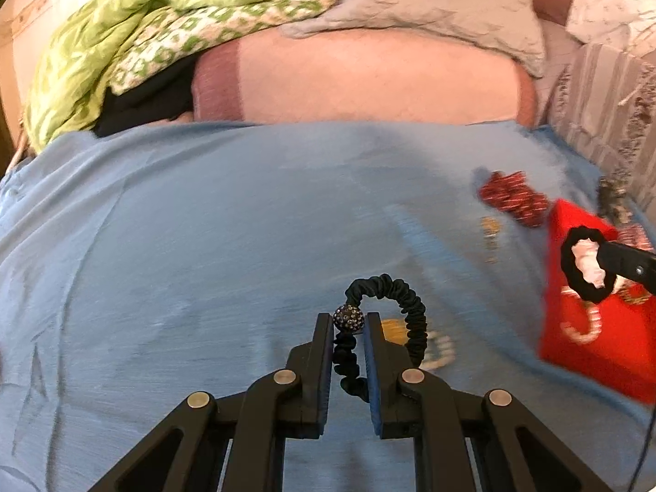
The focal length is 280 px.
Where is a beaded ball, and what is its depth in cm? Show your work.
Position in the image: (347, 317)
Edge pixels: (348, 304), (348, 332)
Size in pixels = 332 − 304 = 28 px
True size ≈ 1.3 cm
Depth = focal length × true size / size in pixels = 280 × 1.3 / 28 = 13.0 cm
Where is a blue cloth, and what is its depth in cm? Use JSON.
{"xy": [152, 266], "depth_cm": 22.0}
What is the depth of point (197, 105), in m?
0.453
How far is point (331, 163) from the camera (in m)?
0.356
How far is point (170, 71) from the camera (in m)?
0.390
